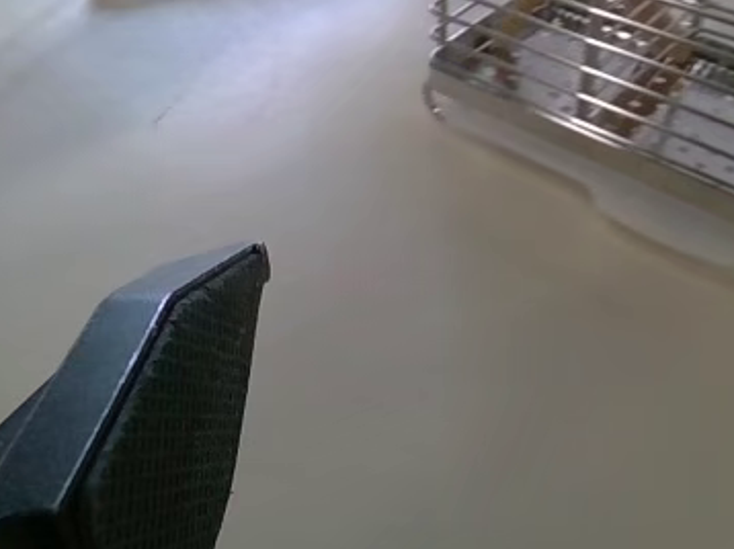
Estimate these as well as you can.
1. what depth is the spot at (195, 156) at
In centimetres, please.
29.8 centimetres
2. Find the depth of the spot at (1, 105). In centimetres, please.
32.5 centimetres
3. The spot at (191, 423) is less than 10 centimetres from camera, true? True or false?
true
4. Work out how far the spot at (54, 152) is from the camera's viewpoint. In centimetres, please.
30.3 centimetres
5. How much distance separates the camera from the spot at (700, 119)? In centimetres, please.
28.5 centimetres
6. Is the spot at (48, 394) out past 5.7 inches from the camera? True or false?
false
